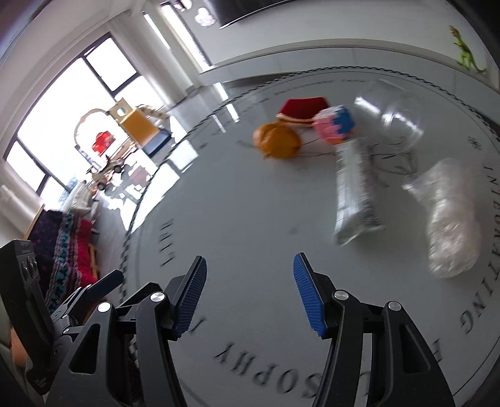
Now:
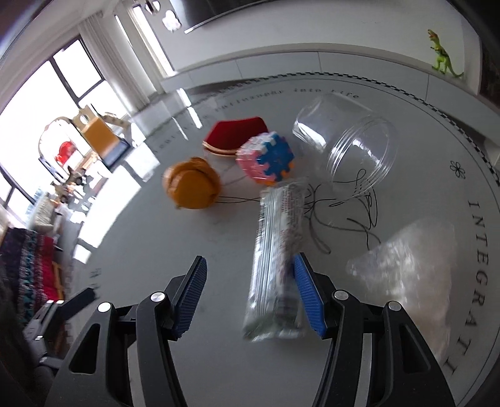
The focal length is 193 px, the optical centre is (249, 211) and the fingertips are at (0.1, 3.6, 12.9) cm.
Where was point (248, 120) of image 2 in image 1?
[313, 99]
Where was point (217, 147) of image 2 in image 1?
[292, 117]
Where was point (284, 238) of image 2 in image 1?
[361, 167]
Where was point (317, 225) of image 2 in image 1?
[376, 170]
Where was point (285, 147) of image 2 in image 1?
[348, 117]
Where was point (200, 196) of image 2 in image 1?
[287, 148]
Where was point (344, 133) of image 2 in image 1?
[391, 105]
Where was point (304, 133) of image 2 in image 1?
[363, 105]
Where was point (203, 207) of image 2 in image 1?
[288, 158]
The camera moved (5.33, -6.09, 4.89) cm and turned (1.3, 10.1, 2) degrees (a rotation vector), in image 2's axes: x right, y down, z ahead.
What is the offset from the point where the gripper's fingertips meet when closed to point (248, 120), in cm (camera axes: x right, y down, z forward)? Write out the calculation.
In image 1: (313, 99)
Lens distortion: too large to triangulate
Depth ≈ 22.8 cm
Right of the camera ≈ -0.2 cm
Down from the camera ≈ -11.6 cm
From the fingertips = (right, down, depth) - fingertips = (-0.2, -11.6, 22.8) - (0.1, 3.6, 12.9) = (-0.3, -15.2, 9.9) cm
Between the fingers? no
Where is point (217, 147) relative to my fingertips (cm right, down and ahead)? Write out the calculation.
In image 1: (292, 117)
Lens distortion: too large to triangulate
Depth ≈ 23.6 cm
Right of the camera ≈ -4.1 cm
Down from the camera ≈ -8.2 cm
From the fingertips = (right, down, depth) - fingertips = (-4.1, -8.2, 23.6) - (0.1, 3.6, 12.9) = (-4.2, -11.8, 10.7) cm
Between the fingers? no
